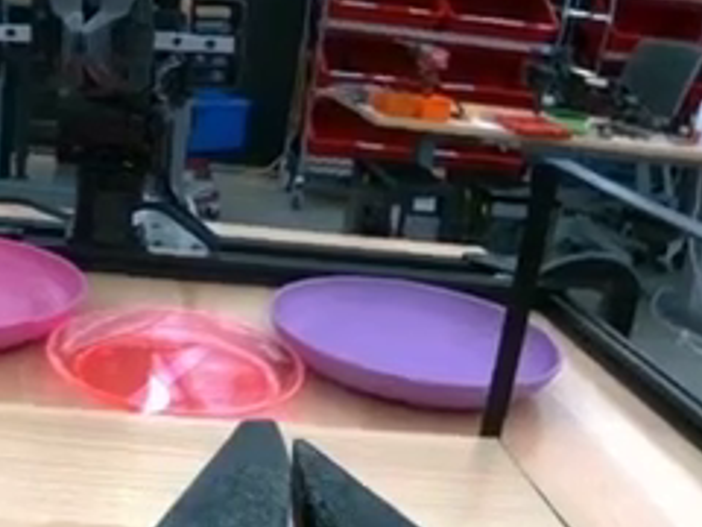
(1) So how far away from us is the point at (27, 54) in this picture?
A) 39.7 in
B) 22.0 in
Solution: B
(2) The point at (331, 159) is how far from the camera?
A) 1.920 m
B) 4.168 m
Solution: B
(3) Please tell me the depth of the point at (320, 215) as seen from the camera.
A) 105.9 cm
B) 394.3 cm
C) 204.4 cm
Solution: B
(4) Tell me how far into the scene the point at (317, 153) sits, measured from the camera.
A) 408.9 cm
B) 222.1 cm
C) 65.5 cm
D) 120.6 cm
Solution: A
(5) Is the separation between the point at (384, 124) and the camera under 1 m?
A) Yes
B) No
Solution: B
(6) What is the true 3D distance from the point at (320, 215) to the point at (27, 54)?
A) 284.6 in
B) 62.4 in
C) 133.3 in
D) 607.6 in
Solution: C
